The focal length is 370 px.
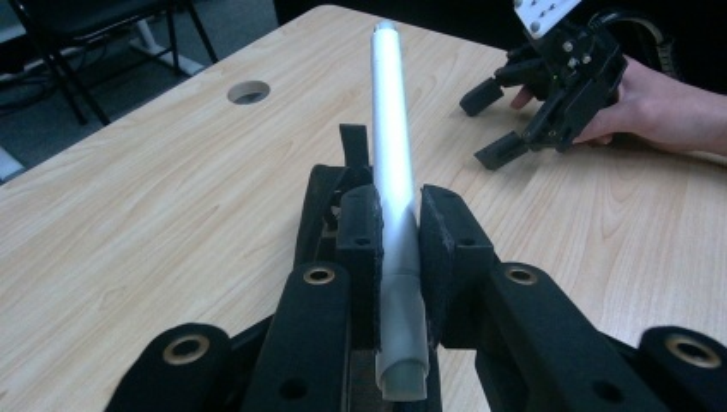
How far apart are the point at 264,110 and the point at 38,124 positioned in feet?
5.12

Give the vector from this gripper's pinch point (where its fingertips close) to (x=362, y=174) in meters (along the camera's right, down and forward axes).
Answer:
(-0.010, -0.030, 0.143)

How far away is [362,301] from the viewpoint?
0.264 feet

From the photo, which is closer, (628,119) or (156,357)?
(156,357)

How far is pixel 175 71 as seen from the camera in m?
1.56

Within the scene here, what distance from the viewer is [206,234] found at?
302 mm

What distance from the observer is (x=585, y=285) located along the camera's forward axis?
0.27 m

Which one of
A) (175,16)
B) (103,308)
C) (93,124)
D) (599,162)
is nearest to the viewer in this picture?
(103,308)

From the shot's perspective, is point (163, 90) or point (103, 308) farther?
point (163, 90)

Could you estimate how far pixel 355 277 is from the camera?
7.9 centimetres

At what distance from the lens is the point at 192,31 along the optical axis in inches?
72.37

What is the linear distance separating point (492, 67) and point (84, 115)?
5.295 feet

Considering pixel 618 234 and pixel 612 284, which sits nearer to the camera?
pixel 612 284

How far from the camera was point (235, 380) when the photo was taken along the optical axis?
6.3 centimetres

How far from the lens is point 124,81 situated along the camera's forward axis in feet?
5.13

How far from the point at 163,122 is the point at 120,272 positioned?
18.7cm

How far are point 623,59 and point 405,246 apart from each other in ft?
0.97

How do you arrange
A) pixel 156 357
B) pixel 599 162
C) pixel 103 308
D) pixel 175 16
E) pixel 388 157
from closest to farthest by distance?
pixel 156 357, pixel 388 157, pixel 103 308, pixel 599 162, pixel 175 16

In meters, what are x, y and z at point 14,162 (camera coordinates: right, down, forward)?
(-1.228, -0.155, 1.300)

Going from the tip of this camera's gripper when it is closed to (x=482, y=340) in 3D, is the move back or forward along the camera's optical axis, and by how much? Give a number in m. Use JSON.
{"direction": "back", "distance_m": 0.036}

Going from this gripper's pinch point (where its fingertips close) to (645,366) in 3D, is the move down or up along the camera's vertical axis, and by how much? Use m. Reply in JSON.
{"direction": "down", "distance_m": 0.018}

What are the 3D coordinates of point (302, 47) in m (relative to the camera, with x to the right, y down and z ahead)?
(-0.082, -0.214, 0.499)

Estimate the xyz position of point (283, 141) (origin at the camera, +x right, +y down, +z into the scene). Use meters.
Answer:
(-0.080, -0.065, 0.375)

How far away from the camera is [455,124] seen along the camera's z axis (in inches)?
15.21

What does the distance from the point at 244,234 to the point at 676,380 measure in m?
0.29

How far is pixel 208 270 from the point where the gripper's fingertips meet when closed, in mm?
213

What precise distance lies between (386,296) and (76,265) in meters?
0.30
